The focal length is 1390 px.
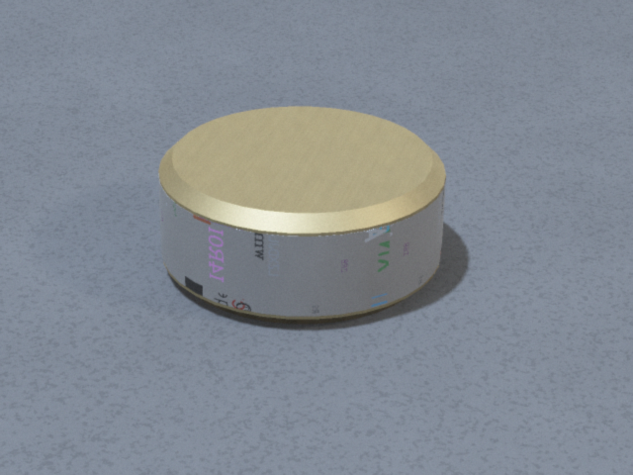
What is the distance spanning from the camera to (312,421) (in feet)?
1.154

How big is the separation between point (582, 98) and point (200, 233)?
220mm

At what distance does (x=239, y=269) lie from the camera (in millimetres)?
385

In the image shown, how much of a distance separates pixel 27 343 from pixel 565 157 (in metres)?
0.213

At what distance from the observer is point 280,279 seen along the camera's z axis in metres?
0.383

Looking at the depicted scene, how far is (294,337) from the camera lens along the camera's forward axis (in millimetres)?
387

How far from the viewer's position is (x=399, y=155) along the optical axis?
16.23 inches

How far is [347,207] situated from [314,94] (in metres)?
0.176

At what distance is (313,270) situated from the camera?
0.381 metres

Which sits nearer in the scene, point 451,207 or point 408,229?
point 408,229

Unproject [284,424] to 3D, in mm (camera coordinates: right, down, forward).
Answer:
(-8, 47, 350)

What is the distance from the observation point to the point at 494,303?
0.406m

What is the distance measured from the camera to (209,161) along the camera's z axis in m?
0.406

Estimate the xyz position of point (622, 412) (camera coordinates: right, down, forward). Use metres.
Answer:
(0.079, 0.045, 0.357)

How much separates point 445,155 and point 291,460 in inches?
7.47

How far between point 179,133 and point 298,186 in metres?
0.132

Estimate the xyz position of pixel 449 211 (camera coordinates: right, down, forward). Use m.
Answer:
(0.044, -0.009, 0.459)

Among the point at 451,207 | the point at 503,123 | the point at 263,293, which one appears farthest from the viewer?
the point at 503,123

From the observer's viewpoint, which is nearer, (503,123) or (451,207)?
(451,207)

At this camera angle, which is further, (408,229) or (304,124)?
(304,124)

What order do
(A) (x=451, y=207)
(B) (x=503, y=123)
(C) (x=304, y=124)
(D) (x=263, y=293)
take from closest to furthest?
1. (D) (x=263, y=293)
2. (C) (x=304, y=124)
3. (A) (x=451, y=207)
4. (B) (x=503, y=123)

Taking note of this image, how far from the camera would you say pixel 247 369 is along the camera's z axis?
1.221ft

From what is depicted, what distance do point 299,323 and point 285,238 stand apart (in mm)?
29
